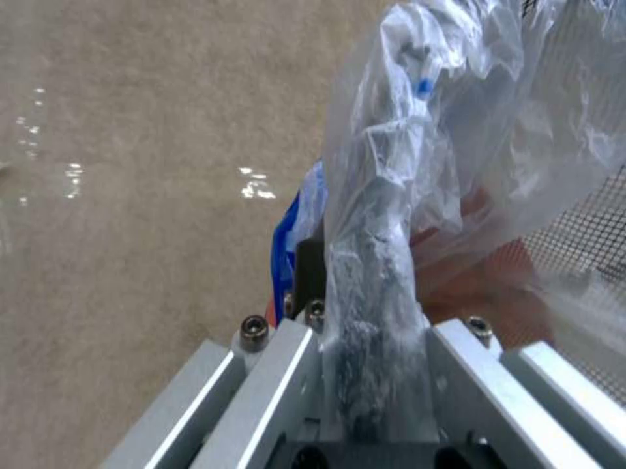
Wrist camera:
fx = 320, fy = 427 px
**Question:** Guess how far point (409, 383) is from the lens. (Unit: inches)
**Answer:** 3.5

**Question:** In this image, which is closer: point (417, 46) or point (531, 66)?
**Answer:** point (417, 46)

**Question:** Work out how far point (188, 383) is from the camera's viewpoint. (Unit: inches)
**Answer:** 2.9

**Question:** Relative to the camera, is point (30, 157) farther off than point (470, 355)? Yes or no?
**Answer:** yes

**Question:** Can you measure point (531, 66) to point (140, 394)? (Unit: inches)
**Answer:** 16.9

